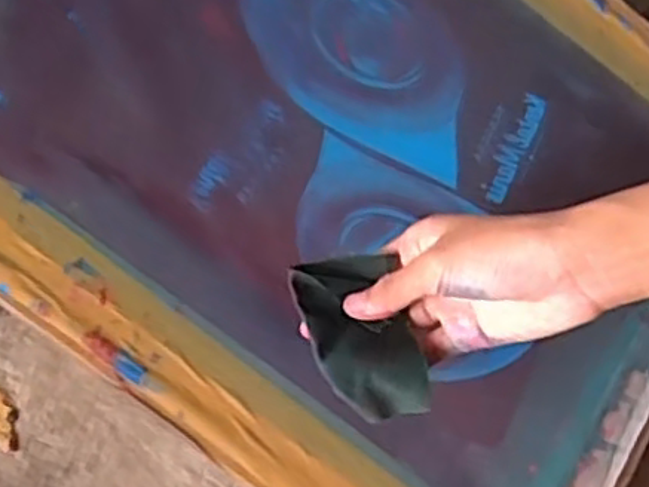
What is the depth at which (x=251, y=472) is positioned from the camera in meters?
0.429

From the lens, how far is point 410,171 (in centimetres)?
48.1

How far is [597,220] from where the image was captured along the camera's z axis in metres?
0.362

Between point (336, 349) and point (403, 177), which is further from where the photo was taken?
point (403, 177)

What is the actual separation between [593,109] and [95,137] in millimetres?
292

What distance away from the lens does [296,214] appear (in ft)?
1.512

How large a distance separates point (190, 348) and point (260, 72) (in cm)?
15.6

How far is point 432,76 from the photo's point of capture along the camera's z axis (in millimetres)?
495

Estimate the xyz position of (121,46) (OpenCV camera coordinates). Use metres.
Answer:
(-0.109, -0.105, 0.455)

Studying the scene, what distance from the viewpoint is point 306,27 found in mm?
486

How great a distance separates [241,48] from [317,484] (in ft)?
0.777

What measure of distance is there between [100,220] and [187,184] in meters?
0.049

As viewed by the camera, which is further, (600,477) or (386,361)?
(600,477)

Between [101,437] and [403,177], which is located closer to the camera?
[403,177]

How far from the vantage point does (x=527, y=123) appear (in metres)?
0.507

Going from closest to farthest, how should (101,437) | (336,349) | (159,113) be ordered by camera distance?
1. (336,349)
2. (159,113)
3. (101,437)

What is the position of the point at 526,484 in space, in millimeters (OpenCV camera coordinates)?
(106, 127, 456)

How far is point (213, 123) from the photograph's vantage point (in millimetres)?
460

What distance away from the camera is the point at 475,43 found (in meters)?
0.508

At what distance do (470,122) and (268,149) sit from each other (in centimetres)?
12.2

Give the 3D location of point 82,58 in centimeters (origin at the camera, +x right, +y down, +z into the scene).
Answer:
(-12.7, -9.7, 44.9)

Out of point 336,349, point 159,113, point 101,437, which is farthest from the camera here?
point 101,437

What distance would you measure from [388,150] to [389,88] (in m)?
0.037
